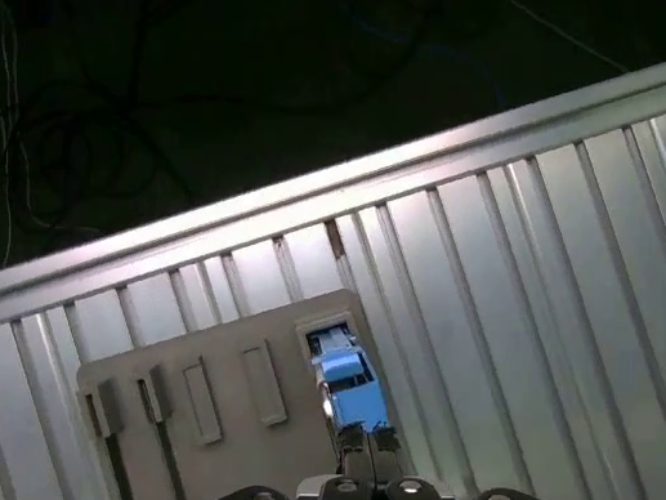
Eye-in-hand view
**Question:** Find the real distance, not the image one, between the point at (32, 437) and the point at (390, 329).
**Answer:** 10.6 inches

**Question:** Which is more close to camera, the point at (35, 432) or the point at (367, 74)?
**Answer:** the point at (35, 432)

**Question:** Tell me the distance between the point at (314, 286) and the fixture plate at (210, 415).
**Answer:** 4.5 inches

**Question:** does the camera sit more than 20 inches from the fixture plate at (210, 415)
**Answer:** nope

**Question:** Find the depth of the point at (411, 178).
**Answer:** 15.0 inches

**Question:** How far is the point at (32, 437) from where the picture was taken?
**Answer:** 14.1 inches

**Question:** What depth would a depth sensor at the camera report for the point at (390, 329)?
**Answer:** 14.8 inches

